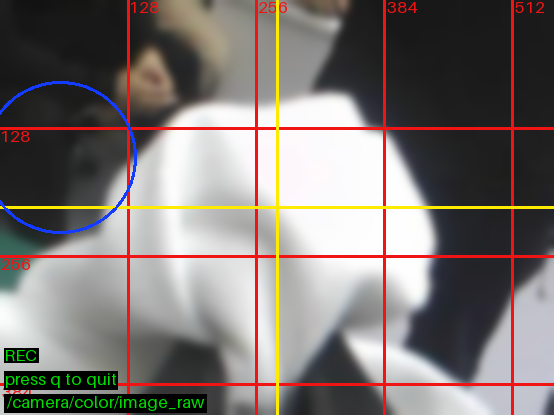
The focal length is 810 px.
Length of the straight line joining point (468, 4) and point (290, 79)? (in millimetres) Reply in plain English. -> Roughly 1272 millimeters.
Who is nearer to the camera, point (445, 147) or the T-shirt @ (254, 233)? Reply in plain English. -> The nearer one is the T-shirt @ (254, 233).
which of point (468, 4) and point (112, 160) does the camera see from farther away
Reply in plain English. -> Point (112, 160).
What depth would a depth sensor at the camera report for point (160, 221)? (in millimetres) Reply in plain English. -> I'd say 104 millimeters.
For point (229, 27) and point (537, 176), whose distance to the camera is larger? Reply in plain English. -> Point (229, 27) is farther.
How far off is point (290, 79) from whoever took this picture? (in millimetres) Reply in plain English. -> Looks like 2134 millimeters.
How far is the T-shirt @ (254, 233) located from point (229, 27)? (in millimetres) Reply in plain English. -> That's roughly 2077 millimeters.
